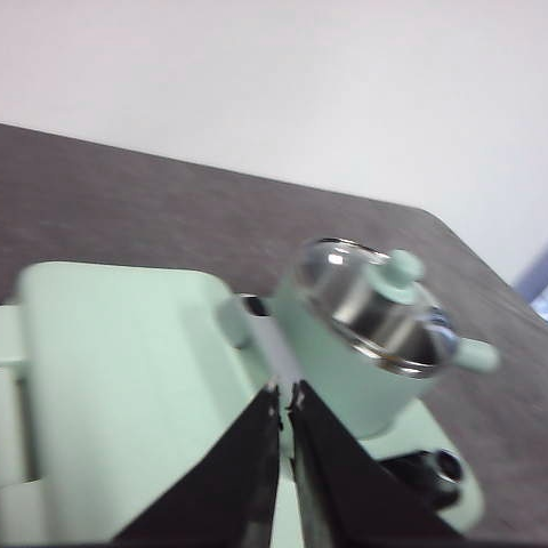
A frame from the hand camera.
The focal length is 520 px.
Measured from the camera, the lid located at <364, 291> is 416 millimeters away.
